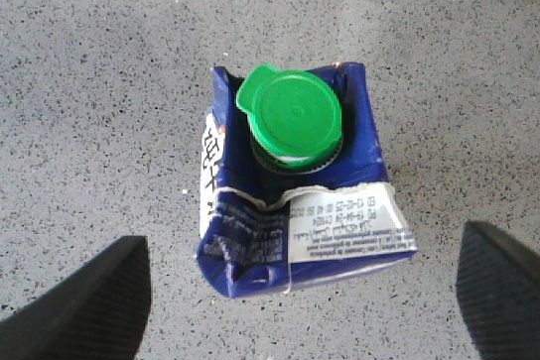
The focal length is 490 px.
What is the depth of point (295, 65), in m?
0.377
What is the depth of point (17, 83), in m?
0.344
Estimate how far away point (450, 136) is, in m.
0.379
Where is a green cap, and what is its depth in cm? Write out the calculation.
Location: (292, 109)
Edge pixels: (256, 68), (328, 158)
Apparent size = sqrt((328 - 256)^2 + (158 - 68)^2) = 115 px
Physical size ≈ 3.8 cm
Depth = focal length * physical size / apparent size = 490 * 3.8 / 115 = 16.2 cm
